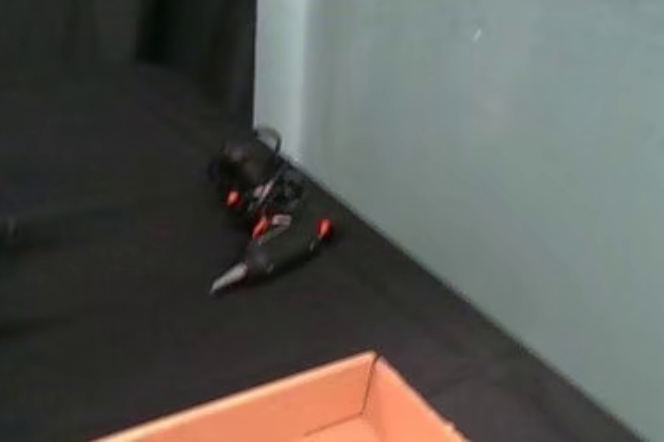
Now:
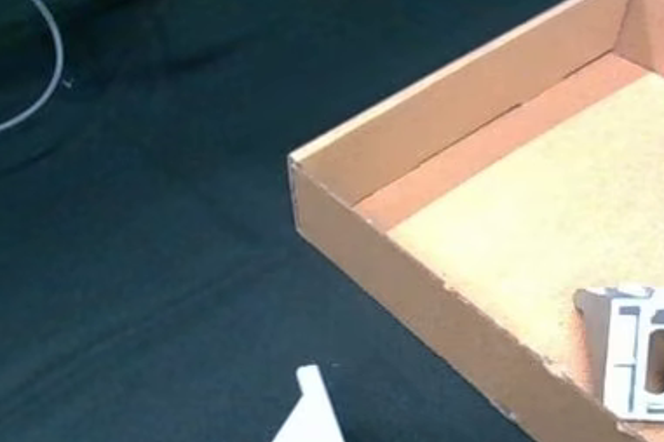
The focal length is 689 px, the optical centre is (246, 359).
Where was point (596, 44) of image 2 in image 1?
[342, 409]
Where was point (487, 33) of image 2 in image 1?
[262, 369]
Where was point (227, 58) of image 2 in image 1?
[18, 338]
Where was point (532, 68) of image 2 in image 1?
[262, 428]
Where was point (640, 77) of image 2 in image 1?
out of view
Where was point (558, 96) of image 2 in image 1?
out of view
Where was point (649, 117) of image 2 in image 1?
out of view
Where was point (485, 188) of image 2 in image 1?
out of view
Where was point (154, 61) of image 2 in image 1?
out of view
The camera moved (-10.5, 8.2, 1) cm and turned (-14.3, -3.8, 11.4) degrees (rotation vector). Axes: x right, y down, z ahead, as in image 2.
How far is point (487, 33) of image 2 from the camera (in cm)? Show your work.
Same point in image 1: (262, 369)
Lens distortion: small
With the camera's turn undone = (262, 369) rotated by (14.3, 3.8, -11.4) degrees = (293, 187)
Parallax in x = 293 - 487 = -194 px
Pixels from centre = 293 - 246 = 47 px
Depth = (focal length * move right - pixels from centre * move ahead) / parallax = (689 * (-10.5) - 47 * 1) / (-194) = (-7234.5 - 47) / (-194) = -7281.5 / (-194) = 37.5 cm
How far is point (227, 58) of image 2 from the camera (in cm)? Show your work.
Same point in image 1: (18, 338)
Lens distortion: small
With the camera's turn undone = (18, 338) rotated by (14.3, 3.8, -11.4) degrees = (44, 207)
Parallax in x = 44 - 227 = -183 px
Pixels from centre = 44 - 246 = -202 px
Depth = (focal length * move right - pixels from centre * move ahead) / parallax = (689 * (-10.5) - (-202) * 1) / (-183) = (-7234.5 - (-202)) / (-183) = -7032.5 / (-183) = 38.4 cm
